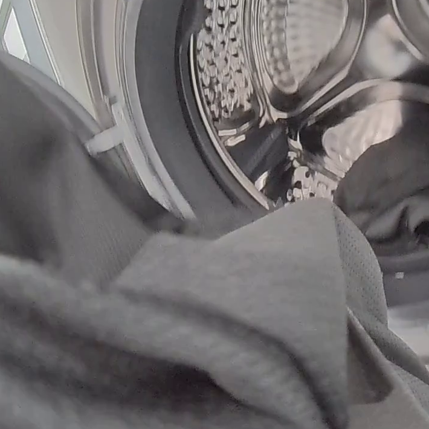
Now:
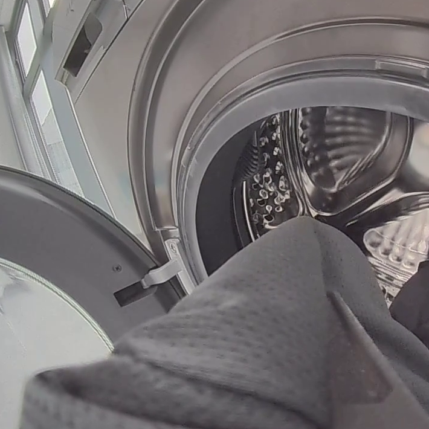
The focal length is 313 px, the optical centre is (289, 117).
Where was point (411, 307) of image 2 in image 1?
[359, 183]
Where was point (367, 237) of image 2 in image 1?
[325, 139]
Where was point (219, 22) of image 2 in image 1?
out of view
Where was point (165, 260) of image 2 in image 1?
[110, 125]
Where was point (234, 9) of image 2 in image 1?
out of view
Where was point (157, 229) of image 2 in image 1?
[102, 95]
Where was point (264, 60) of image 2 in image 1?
out of view
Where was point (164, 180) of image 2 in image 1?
[107, 32]
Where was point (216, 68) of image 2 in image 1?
out of view
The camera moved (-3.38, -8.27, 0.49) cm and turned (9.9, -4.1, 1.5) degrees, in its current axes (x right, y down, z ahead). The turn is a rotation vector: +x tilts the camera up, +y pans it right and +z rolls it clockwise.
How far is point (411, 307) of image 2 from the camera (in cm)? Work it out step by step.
Match in image 1: (359, 183)
Lens distortion: too large to triangulate
Depth by eye ≈ 27.8 cm
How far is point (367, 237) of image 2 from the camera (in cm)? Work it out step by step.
Match in image 1: (325, 139)
Lens distortion: too large to triangulate
Depth by eye ≈ 50.0 cm
